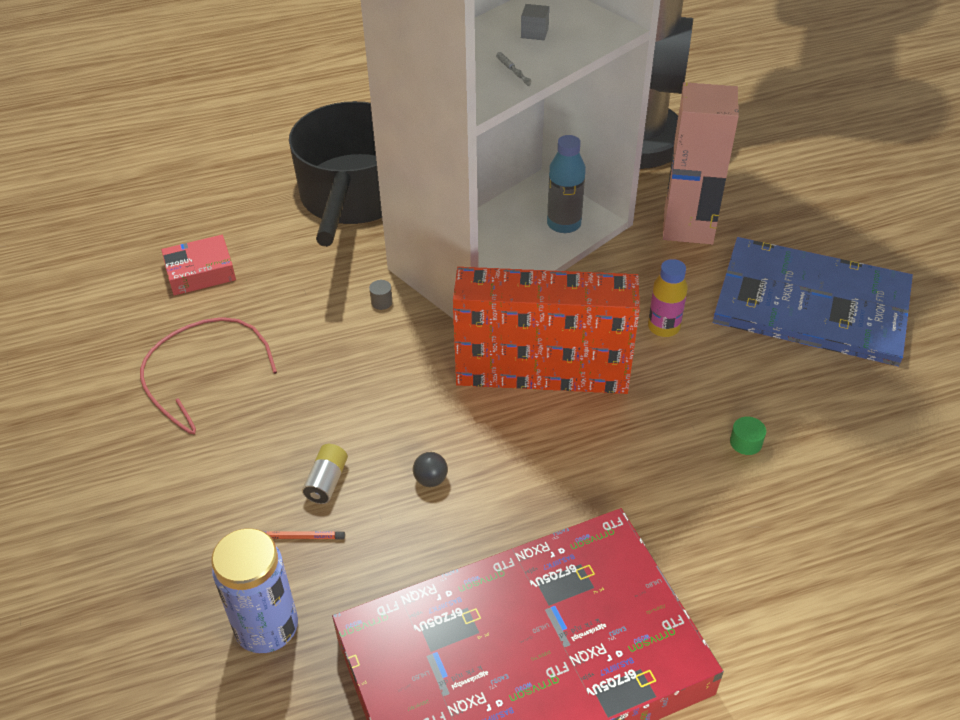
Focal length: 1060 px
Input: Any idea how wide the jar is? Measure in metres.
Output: 0.06
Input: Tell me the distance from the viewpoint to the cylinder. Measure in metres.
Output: 1.37
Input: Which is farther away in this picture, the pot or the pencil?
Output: pot
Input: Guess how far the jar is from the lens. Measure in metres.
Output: 0.97
